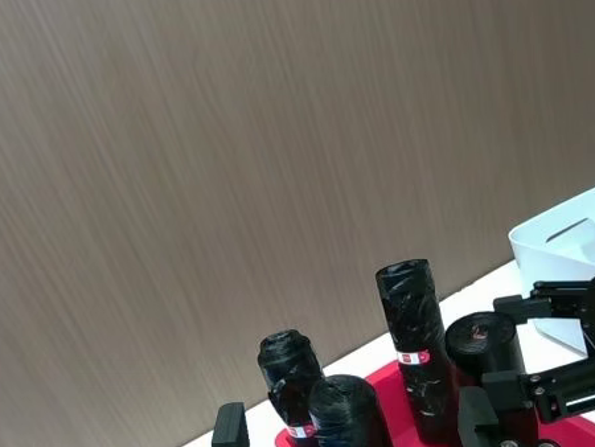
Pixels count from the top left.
Depth of the point at (409, 345) from the viewer in centimetres? Answer in a sentence. The point at (409, 345) sits about 42 cm away.
quick check: the point at (536, 165) or the point at (93, 405) closer to cam? Answer in a sentence. It looks like the point at (93, 405) is nearer.
I'd like the distance from the camera to the point at (230, 204). Answer in centimetres. Answer in a sentence. It's about 56 cm away.
How far does the point at (20, 49) lie from the point of view of this shot in centimetres? Answer in a sentence. It's 47 cm away.
How far is the point at (213, 33) from me, looking through this camera in centimetres? Tell me briefly. Roughly 53 cm.
How far from the camera would you say the point at (124, 42) is in centimetres? Tell me briefly. 50 cm from the camera.
For the log: distance between the point at (409, 345) and the point at (213, 33) in centimetres? Tell me briefly. About 35 cm, straight-line.
